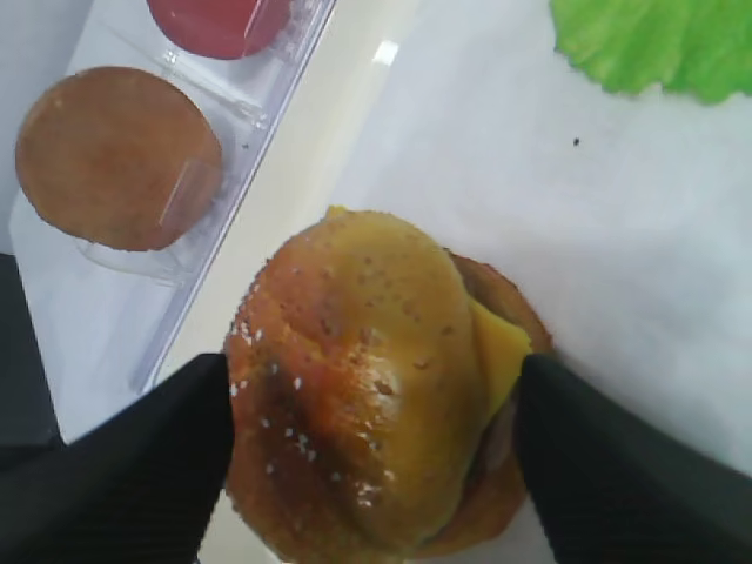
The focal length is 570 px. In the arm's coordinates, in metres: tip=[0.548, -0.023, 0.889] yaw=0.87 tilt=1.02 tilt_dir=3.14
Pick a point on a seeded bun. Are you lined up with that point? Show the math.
Seeded bun: at (369, 461)
Going straight down, the gripper lands at: (377, 382)
Error right in the image ~ -0.001 m
Error up in the image ~ -0.016 m
Image right, in the arm's axes = (cos(yaw), sin(yaw)) = (cos(0.87), sin(0.87)) = (0.645, 0.764)
Image up, in the arm's axes = (-sin(yaw), cos(yaw)) = (-0.764, 0.645)
Move = error right * image right + error up * image up = -0.001 * (0.645, 0.764) + (-0.016) * (-0.764, 0.645) = (0.012, -0.011) m
Goal = tip + move = (0.548, -0.023) + (0.012, -0.011) = (0.560, -0.034) m
Length of the move = sqrt(0.012**2 + (-0.011)**2) = 0.016 m
Lined up (within 0.02 m)? 0.016 < 0.02, so yes
